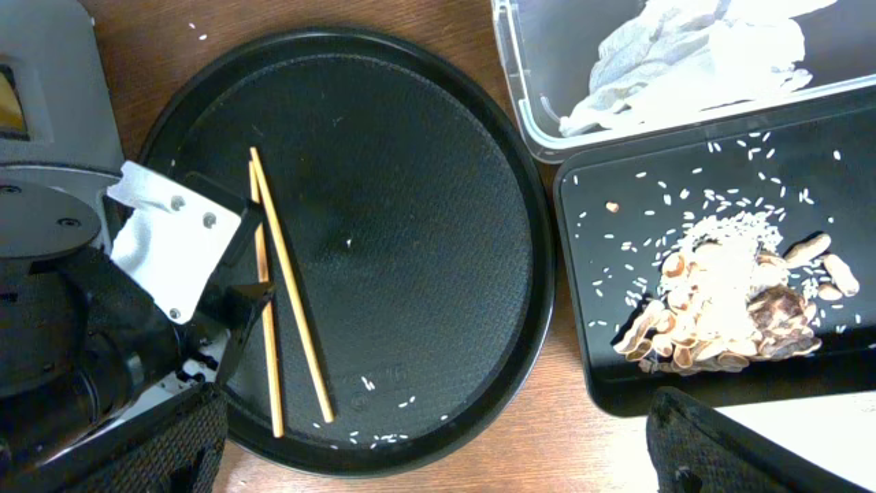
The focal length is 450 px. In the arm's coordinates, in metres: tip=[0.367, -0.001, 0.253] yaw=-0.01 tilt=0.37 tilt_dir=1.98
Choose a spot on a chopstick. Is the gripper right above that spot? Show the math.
Chopstick: pixel (253, 151)
Spot straight below the gripper: (487, 259)
Gap right in the picture ≈ -0.195 m
Gap up in the picture ≈ 0.087 m
Picture right, in the arm's axes = (cos(yaw), sin(yaw)) = (cos(-0.01), sin(-0.01)) = (1.000, -0.010)
Picture up, in the arm's axes = (-sin(yaw), cos(yaw)) = (0.010, 1.000)
Move = gap right × picture right + gap up × picture up = -0.195 × (1.000, -0.010) + 0.087 × (0.010, 1.000) = (-0.194, 0.089) m
Target = tip + move = (0.367, -0.001) + (-0.194, 0.089) = (0.173, 0.088) m
Distance to move = √((-0.194)² + 0.089²) = 0.213 m
Lined up (within 0.02 m)? 0.213 ≥ 0.02, so no
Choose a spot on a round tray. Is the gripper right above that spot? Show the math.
Round tray: pixel (405, 184)
Spot straight below the gripper: (487, 259)
Gap right in the picture ≈ -0.066 m
Gap up in the picture ≈ 0.058 m
Picture right, in the arm's axes = (cos(yaw), sin(yaw)) = (cos(-0.01), sin(-0.01)) = (1.000, -0.010)
Picture up, in the arm's axes = (-sin(yaw), cos(yaw)) = (0.010, 1.000)
Move = gap right × picture right + gap up × picture up = -0.066 × (1.000, -0.010) + 0.058 × (0.010, 1.000) = (-0.065, 0.059) m
Target = tip + move = (0.367, -0.001) + (-0.065, 0.059) = (0.302, 0.058) m
Distance to move = √((-0.065)² + 0.059²) = 0.088 m
Lined up (within 0.02 m)? 0.088 ≥ 0.02, so no
